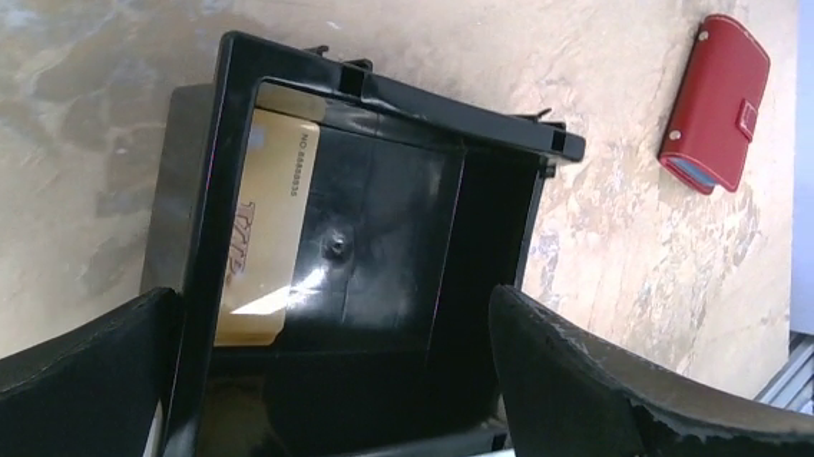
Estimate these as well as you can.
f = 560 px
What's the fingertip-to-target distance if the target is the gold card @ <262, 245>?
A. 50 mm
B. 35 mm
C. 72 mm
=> A
